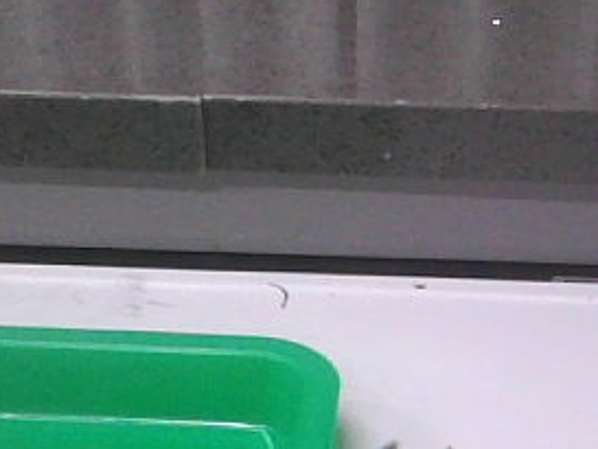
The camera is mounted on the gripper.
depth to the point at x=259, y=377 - 0.43 meters.
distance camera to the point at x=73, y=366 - 0.43 meters.
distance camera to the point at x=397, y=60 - 0.58 meters.
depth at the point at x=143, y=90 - 0.53 meters.
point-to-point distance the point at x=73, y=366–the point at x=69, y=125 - 0.14 meters.
